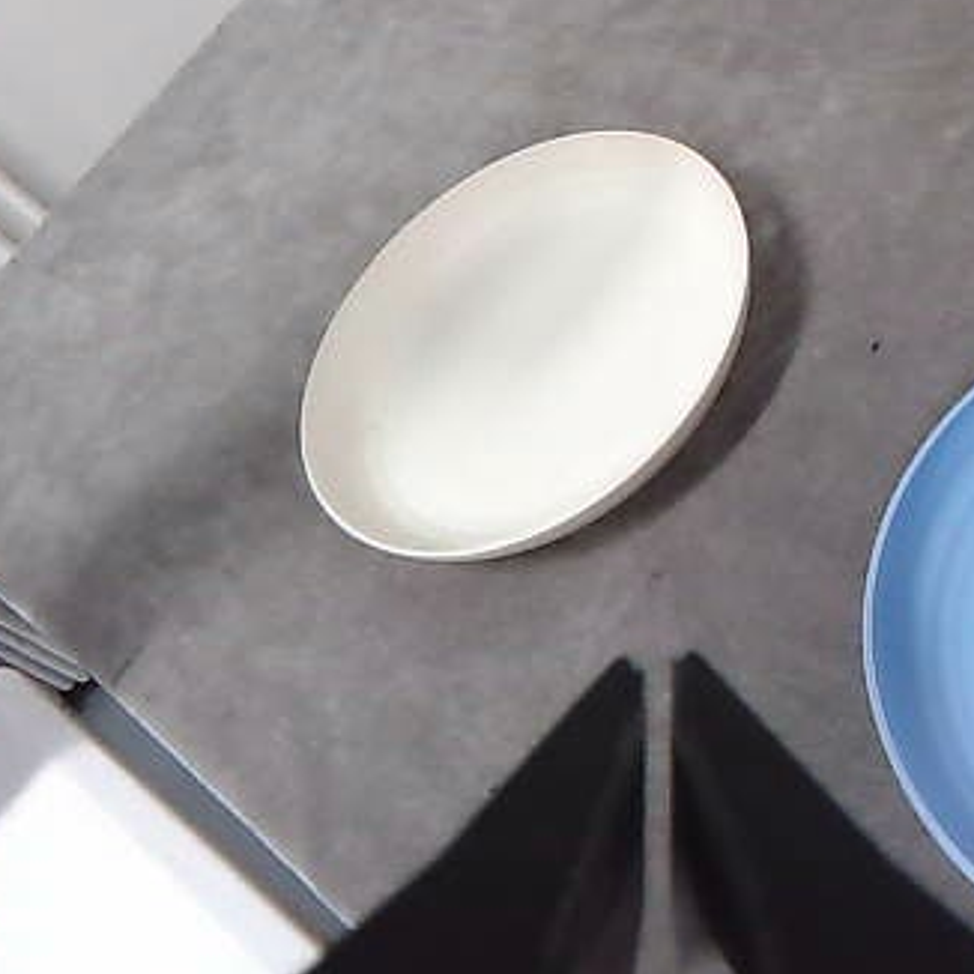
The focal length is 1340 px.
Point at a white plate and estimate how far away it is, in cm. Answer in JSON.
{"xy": [524, 354], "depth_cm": 54.2}
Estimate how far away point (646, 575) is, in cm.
45.7
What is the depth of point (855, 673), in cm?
40.2
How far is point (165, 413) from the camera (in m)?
0.634
